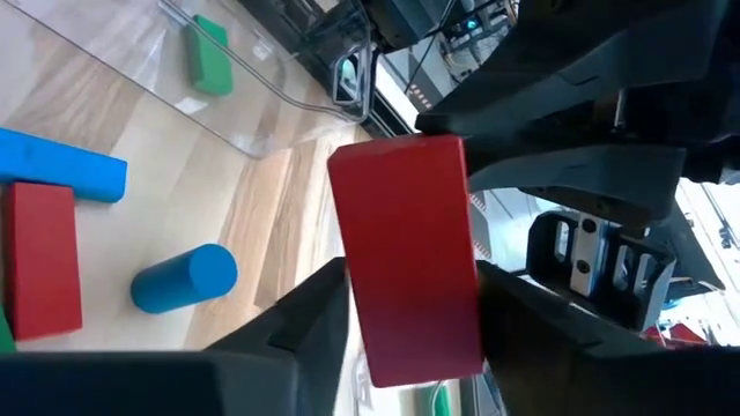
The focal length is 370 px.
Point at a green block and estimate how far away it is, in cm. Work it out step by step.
Pixel: (208, 52)
Edges: (188, 57), (225, 54)
Size in the image = sqrt((225 - 188)^2 + (57 - 54)^2) = 37 px
Real size ≈ 2.7 cm
Distance from the camera = focal length * real size / size in the image = 370 * 2.7 / 37 = 27.0 cm
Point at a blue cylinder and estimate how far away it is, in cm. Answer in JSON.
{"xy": [183, 277], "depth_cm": 19.3}
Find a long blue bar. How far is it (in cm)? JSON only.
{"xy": [60, 164], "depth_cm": 19.6}
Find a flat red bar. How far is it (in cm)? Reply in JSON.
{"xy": [43, 259], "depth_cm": 17.8}
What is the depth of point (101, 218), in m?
0.217
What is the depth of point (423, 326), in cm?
8.9
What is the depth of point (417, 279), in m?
0.086
